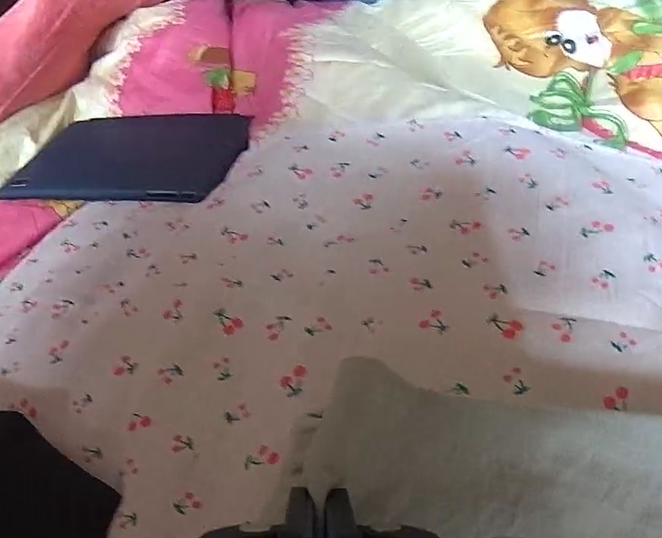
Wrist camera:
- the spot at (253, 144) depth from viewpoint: 19.1 inches
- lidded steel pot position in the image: no lidded steel pot visible
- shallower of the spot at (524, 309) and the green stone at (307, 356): no green stone in view
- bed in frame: true
